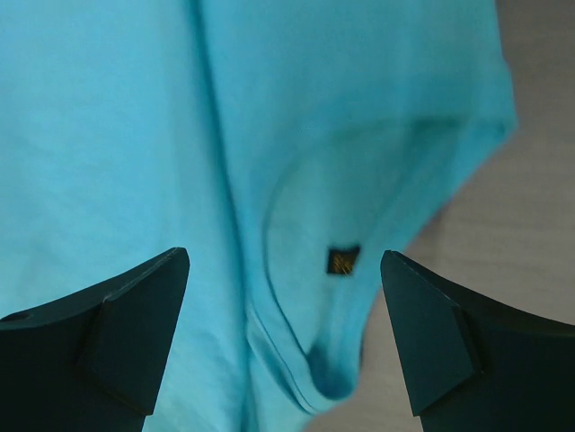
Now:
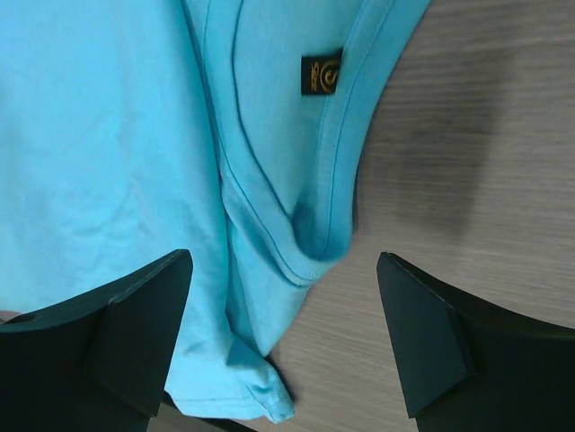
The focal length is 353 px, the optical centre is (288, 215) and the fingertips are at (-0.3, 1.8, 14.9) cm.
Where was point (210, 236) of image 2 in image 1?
[234, 365]
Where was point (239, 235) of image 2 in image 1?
[259, 364]
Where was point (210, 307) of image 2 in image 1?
[228, 427]
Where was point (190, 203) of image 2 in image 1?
[217, 337]
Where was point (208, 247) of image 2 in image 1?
[232, 374]
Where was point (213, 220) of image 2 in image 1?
[236, 352]
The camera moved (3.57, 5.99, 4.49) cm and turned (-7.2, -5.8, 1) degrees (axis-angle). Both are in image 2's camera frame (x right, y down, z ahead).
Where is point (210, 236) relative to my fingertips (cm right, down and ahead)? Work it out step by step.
In image 1: (234, 365)
Lens distortion: small
With the camera's turn undone = (234, 365) rotated by (7.2, 5.8, -1) degrees = (274, 314)
Disparity in y = 314 - 236 = 78 px
Pixels from centre = 314 - 215 = 99 px
Depth = (focal length * move down - pixels from centre * move ahead) / disparity = (353 * 5.99 - 99 * 4.49) / 78 = (2114.47 - 444.51) / 78 = 1669.96 / 78 = 21.4 cm
Right of the camera = (x - centre x) * depth / focal length = (210 - 288) * 21.4 / 353 = -4.7 cm
Down from the camera = (y - centre y) * depth / focal length = (236 - 215) * 21.4 / 353 = 1.3 cm
From the fingertips = (right, down, depth) - fingertips = (-4.7, 1.3, 21.4) - (-0.3, 1.8, 14.9) = (-4.4, -0.5, 6.5) cm
Is that point where the fingertips would close? no
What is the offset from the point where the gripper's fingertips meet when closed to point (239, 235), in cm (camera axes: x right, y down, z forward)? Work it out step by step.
In image 1: (259, 364)
Lens distortion: small
With the camera's turn undone = (259, 364) rotated by (7.2, 5.8, -1) degrees = (297, 314)
Disparity in y = 314 - 235 = 79 px
Pixels from centre = 314 - 215 = 99 px
Depth = (focal length * move down - pixels from centre * move ahead) / disparity = (353 * 5.99 - 99 * 4.49) / 79 = (2114.47 - 444.51) / 79 = 1669.96 / 79 = 21.1 cm
Right of the camera = (x - centre x) * depth / focal length = (239 - 288) * 21.1 / 353 = -2.9 cm
Down from the camera = (y - centre y) * depth / focal length = (235 - 215) * 21.1 / 353 = 1.2 cm
From the fingertips = (right, down, depth) - fingertips = (-2.9, 1.2, 21.1) - (-0.3, 1.8, 14.9) = (-2.6, -0.6, 6.2) cm
Is that point where the fingertips would close? no
